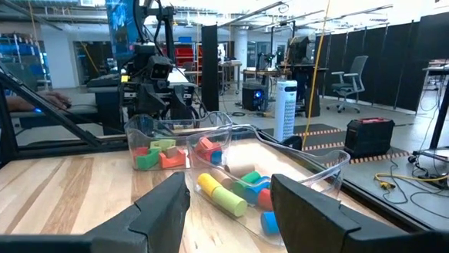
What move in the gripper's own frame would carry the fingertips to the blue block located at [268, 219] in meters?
Right 0.078m, down 0.181m, forward 0.204m
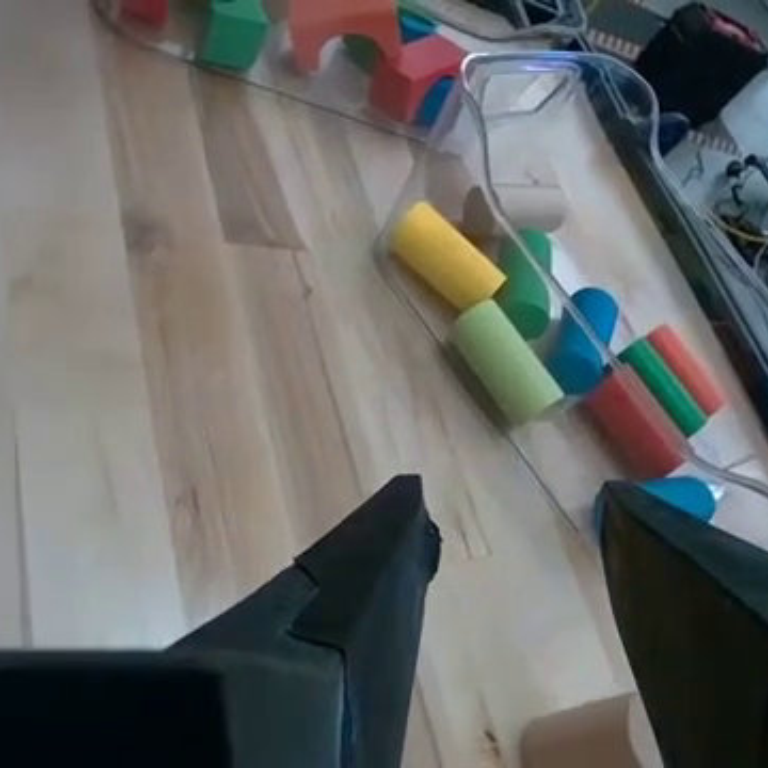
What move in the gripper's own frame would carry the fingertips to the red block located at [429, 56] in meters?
Left 0.027m, up 0.096m, forward 0.383m
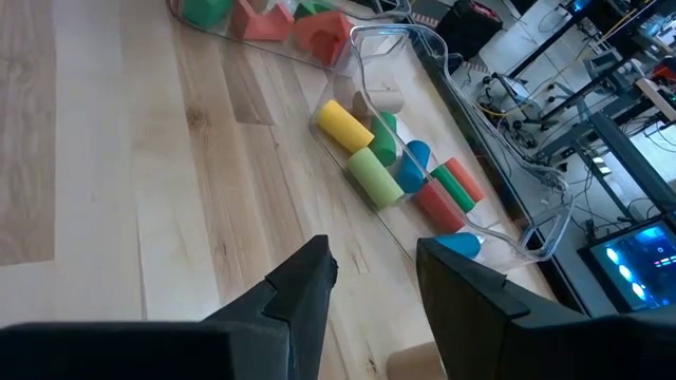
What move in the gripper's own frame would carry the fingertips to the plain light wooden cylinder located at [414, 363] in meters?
Right 0.040m, down 0.148m, forward 0.092m
